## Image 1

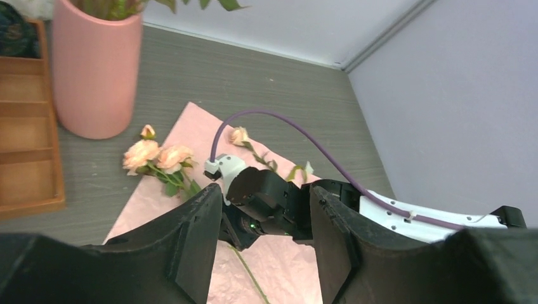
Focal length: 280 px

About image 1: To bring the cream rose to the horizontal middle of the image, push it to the right.
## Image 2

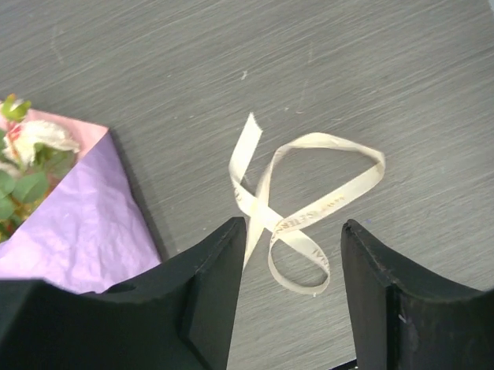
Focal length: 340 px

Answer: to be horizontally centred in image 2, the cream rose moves right.
